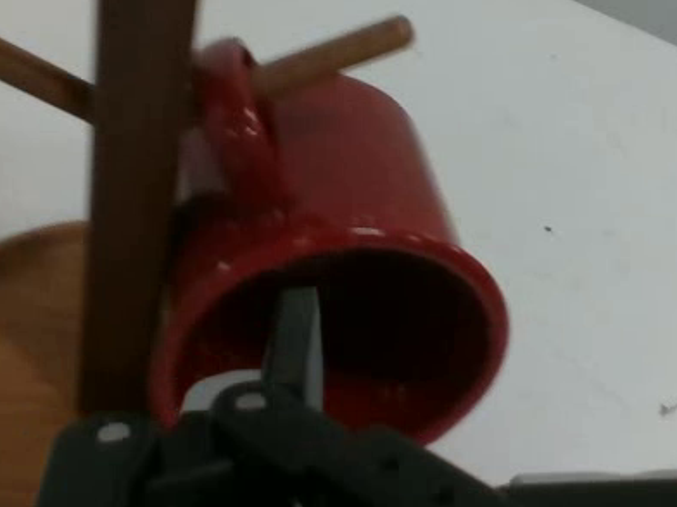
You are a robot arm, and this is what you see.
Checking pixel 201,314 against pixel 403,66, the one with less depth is pixel 201,314.
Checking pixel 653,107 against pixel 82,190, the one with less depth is pixel 82,190.
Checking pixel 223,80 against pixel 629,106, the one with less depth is pixel 223,80.
